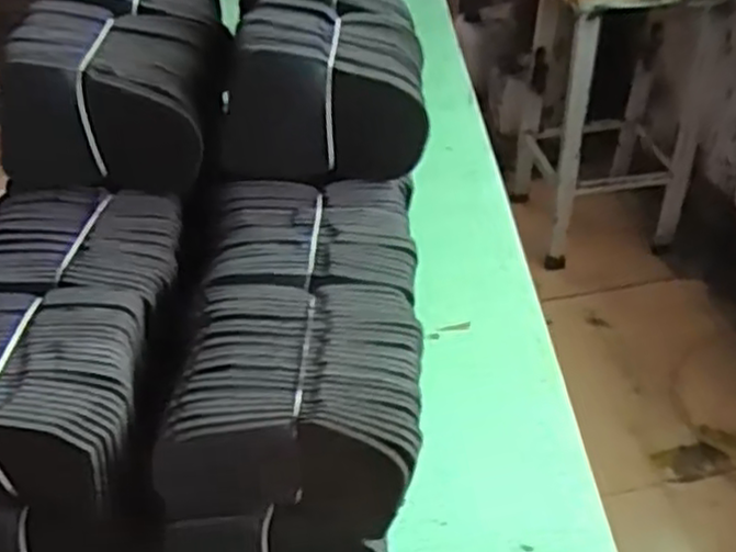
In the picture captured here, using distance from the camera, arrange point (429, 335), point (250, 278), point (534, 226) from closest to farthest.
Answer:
point (250, 278), point (429, 335), point (534, 226)

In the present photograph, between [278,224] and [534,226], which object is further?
[534,226]

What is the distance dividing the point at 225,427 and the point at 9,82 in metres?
0.303

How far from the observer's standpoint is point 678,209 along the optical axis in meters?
1.830

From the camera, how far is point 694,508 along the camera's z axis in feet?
4.639

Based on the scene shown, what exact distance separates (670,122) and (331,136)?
1538 mm

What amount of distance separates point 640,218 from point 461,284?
1.188 m

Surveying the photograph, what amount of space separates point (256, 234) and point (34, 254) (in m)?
0.154

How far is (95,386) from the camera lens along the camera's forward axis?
0.467 m

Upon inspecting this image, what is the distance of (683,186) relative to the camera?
1.811 m

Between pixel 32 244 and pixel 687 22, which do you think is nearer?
pixel 32 244

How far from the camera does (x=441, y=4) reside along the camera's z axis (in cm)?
132.2

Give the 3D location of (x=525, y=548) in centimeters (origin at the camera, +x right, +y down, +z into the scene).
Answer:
(11.3, 19.5, 58.0)

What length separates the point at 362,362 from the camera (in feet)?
1.552

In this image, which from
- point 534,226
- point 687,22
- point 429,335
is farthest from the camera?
point 534,226

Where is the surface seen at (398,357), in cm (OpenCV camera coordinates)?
(1.8, 4.9, 48.3)

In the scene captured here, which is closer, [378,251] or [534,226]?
[378,251]

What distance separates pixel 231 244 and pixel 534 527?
30.2cm

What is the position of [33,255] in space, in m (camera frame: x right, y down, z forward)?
(-0.233, -0.015, 0.552)

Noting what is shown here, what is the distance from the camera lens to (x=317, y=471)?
0.489 m

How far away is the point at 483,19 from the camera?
2.291 meters

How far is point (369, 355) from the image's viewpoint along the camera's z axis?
0.478 metres

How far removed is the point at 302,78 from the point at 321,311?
17.5 centimetres
